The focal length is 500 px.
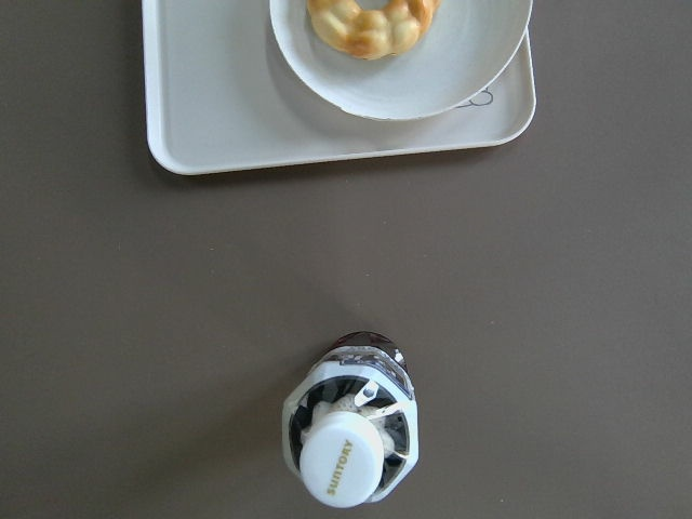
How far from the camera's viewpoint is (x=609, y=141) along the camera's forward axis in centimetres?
38.7

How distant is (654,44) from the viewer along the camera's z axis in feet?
1.278

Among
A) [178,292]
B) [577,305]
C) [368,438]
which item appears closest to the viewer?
[368,438]

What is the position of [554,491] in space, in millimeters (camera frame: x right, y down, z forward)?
(153, 173, 370)

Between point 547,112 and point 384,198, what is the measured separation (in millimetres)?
144

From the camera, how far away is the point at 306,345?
393mm

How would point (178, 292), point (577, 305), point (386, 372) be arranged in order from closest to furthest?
point (386, 372) < point (577, 305) < point (178, 292)

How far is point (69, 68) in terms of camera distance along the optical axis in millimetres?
427

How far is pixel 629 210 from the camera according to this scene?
15.02 inches

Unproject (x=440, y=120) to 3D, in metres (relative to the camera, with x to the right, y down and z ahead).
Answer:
(0.074, -0.109, 0.395)

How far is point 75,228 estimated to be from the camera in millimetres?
416

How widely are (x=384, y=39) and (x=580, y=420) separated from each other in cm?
32.1

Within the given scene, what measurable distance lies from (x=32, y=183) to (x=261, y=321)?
0.229 meters

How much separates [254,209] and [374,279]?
11.2 centimetres

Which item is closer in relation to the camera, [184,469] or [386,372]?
[386,372]

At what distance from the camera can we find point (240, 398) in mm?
394

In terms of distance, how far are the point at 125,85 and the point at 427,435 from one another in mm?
376

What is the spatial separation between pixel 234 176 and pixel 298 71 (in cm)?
9.8

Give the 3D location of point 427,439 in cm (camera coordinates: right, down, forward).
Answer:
(6.1, 13.8, 38.0)

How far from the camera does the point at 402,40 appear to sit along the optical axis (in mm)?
376

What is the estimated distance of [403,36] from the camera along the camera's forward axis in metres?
0.375

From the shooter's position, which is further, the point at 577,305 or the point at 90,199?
the point at 90,199

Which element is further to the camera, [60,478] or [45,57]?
[45,57]
